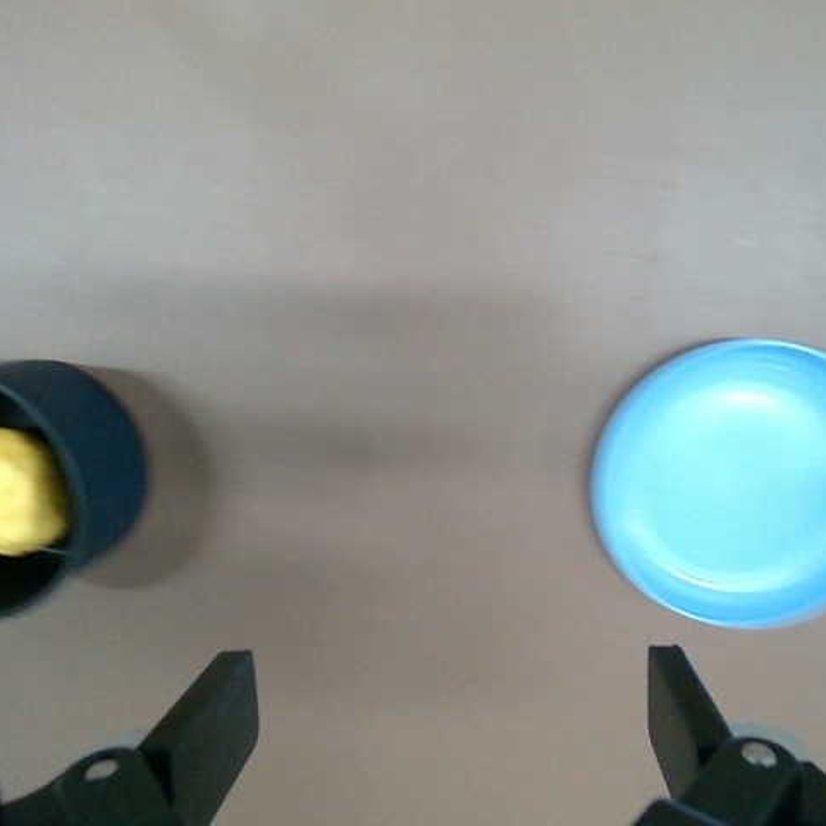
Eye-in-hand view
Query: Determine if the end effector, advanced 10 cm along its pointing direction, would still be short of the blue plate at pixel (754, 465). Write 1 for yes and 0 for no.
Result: 1
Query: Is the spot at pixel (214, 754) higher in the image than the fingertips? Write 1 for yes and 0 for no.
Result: 0
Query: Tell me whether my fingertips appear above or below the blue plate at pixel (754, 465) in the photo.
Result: below
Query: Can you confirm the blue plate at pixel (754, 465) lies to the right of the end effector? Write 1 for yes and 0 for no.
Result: 1
